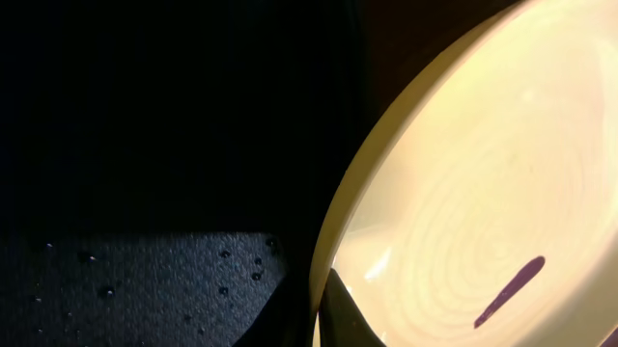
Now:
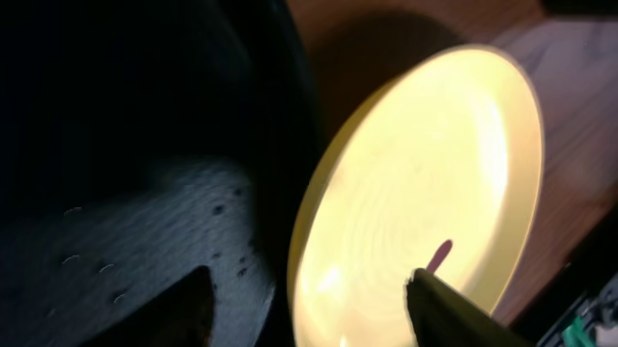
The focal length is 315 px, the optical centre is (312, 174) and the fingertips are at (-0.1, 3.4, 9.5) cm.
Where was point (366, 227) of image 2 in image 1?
[425, 234]
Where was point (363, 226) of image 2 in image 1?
[421, 232]
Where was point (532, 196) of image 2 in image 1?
out of view
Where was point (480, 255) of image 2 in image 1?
[577, 282]
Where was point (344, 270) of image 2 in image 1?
[390, 283]
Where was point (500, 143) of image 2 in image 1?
out of view
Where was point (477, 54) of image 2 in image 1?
out of view
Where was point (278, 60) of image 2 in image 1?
out of view
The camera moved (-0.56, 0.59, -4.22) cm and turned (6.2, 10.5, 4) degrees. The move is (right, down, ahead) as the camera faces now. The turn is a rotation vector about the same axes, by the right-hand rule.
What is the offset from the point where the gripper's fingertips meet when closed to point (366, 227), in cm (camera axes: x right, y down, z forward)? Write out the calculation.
Match in image 1: (425, 234)
Lens distortion: small
Without the rotation = (425, 234) rotated by (-6.2, -10.5, -4) degrees = (370, 260)
Parallax in y = 260 - 227 = 33 px
Pixels from centre = 260 - 174 = 86 px
Depth = (focal length * move down - pixels from centre * move ahead) / parallax = (315 * 0.59 - 86 * (-4.22)) / 33 = (185.85 - (-362.92)) / 33 = 548.77 / 33 = 16.6 cm
Right of the camera = (x - centre x) * depth / focal length = (366 - 312) * 16.6 / 315 = 2.8 cm
Down from the camera = (y - centre y) * depth / focal length = (227 - 174) * 16.6 / 315 = 2.8 cm
From the fingertips = (right, down, depth) - fingertips = (2.8, 2.8, 16.6) - (-0.1, 3.4, 9.5) = (2.9, -0.6, 7.1) cm
Is that point where the fingertips would close? no
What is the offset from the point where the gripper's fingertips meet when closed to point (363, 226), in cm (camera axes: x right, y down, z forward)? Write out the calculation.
Match in image 1: (421, 232)
Lens distortion: small
Without the rotation = (421, 232) rotated by (-6.2, -10.5, -4) degrees = (366, 259)
Parallax in y = 259 - 226 = 33 px
Pixels from centre = 259 - 174 = 85 px
Depth = (focal length * move down - pixels from centre * move ahead) / parallax = (315 * 0.59 - 85 * (-4.22)) / 33 = (185.85 - (-358.7)) / 33 = 544.55 / 33 = 16.5 cm
Right of the camera = (x - centre x) * depth / focal length = (363 - 312) * 16.5 / 315 = 2.7 cm
Down from the camera = (y - centre y) * depth / focal length = (226 - 174) * 16.5 / 315 = 2.7 cm
From the fingertips = (right, down, depth) - fingertips = (2.7, 2.7, 16.5) - (-0.1, 3.4, 9.5) = (2.8, -0.7, 7.0) cm
Is that point where the fingertips would close? no
